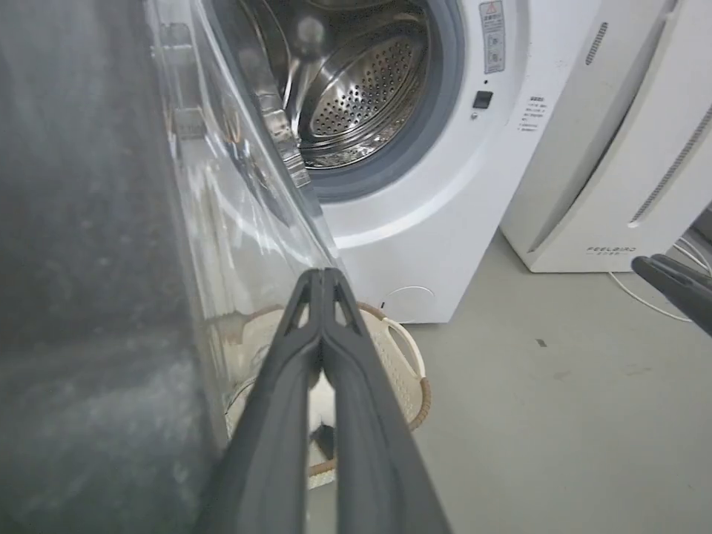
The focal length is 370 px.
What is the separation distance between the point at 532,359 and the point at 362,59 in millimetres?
739

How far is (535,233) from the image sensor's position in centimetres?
97.5

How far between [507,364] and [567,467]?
206mm

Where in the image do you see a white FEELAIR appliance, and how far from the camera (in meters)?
(637, 149), 0.743 meters

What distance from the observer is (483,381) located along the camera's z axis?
2.430 feet

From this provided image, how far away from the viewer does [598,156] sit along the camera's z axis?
0.79 meters

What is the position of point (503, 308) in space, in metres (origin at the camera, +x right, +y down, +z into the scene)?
(0.352, 0.100, 0.903)

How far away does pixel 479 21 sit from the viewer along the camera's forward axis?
423 millimetres

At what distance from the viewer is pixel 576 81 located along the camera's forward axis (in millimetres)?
800

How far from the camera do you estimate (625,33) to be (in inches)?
26.68

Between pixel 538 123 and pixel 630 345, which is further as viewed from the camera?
pixel 630 345

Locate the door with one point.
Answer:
(7, 260)

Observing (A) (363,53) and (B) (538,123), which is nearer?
(B) (538,123)

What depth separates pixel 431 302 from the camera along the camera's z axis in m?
0.74

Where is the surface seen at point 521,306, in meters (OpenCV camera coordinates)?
(0.402, 0.098, 0.916)

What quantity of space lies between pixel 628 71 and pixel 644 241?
46.4 centimetres

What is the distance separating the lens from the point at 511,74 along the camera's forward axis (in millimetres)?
468

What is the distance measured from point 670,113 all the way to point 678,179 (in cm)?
18.5

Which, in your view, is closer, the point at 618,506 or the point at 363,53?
the point at 618,506
